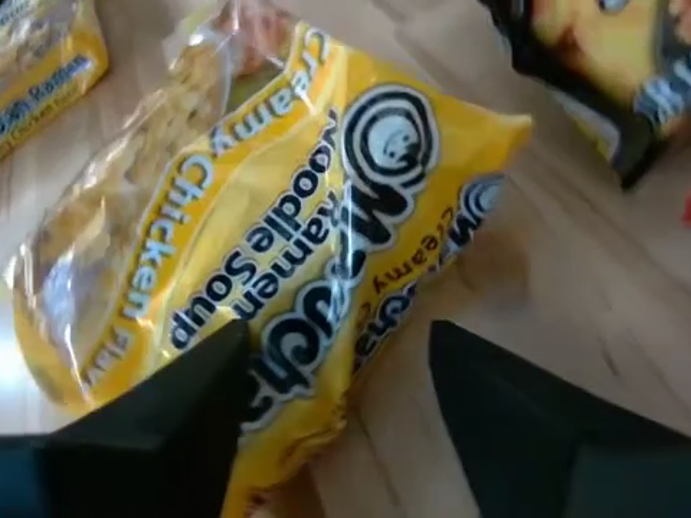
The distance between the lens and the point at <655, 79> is 10.3 cm.
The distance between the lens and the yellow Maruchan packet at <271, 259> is 10.8 cm.
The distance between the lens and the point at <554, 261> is 12.2 cm.
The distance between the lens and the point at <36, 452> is 3.2 cm.
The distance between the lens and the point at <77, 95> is 24.4 cm.
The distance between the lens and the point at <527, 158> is 13.7 cm.
